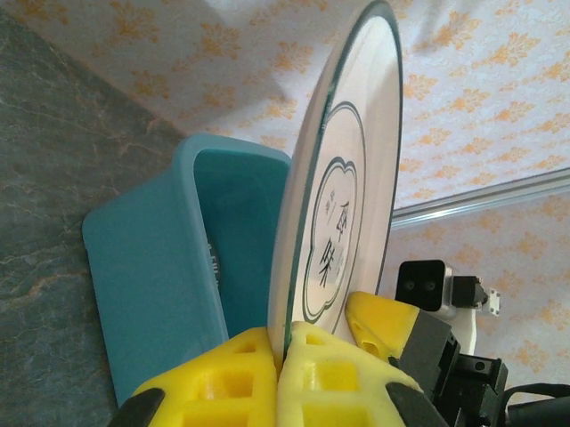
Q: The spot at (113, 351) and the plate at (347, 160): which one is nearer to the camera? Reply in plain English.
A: Comparing the spot at (113, 351) and the plate at (347, 160), the smaller distance from the camera belongs to the plate at (347, 160).
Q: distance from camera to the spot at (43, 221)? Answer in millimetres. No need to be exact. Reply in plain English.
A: Measured from the camera, the spot at (43, 221) is 349 mm away.
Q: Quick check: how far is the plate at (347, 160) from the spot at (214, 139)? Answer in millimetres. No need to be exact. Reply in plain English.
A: The spot at (214, 139) lies at a distance from the plate at (347, 160) of about 198 mm.
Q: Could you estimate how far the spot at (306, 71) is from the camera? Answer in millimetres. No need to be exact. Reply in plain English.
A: The depth of the spot at (306, 71) is 470 mm.
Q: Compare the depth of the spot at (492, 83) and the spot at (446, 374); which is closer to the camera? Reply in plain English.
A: The nearer to the camera, of the spot at (492, 83) and the spot at (446, 374), is the spot at (446, 374).
